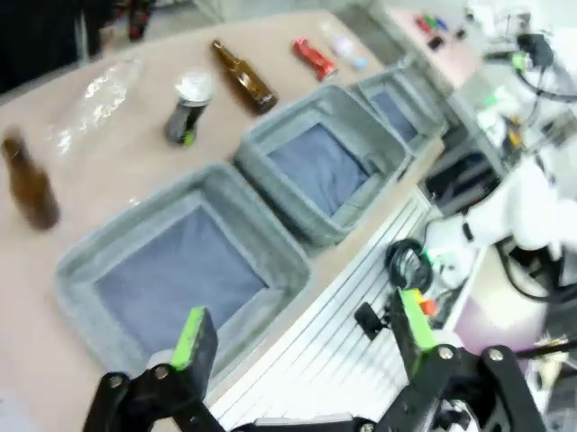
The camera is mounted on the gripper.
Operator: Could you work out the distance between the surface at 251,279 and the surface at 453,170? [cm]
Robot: 215.9
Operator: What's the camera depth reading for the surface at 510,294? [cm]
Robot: 91.5
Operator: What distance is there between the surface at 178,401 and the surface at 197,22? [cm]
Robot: 234.5
